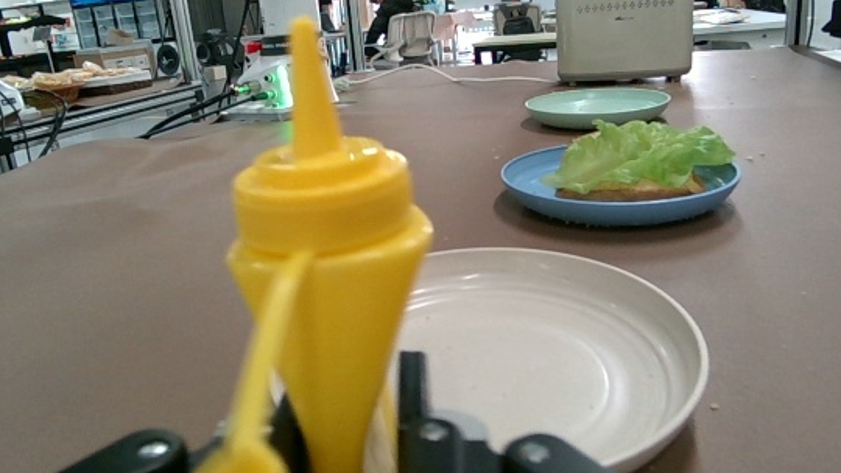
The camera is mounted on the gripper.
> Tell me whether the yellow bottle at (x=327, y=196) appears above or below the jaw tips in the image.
above
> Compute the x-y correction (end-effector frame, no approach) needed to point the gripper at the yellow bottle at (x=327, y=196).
left by 0.4 centimetres; up by 6.1 centimetres
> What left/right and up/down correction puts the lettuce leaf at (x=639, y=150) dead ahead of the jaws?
right by 22.3 centimetres; up by 3.2 centimetres
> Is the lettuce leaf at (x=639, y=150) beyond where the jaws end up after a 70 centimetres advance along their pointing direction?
no
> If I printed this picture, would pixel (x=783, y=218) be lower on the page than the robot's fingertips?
no
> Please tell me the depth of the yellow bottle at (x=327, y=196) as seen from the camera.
10.8 centimetres
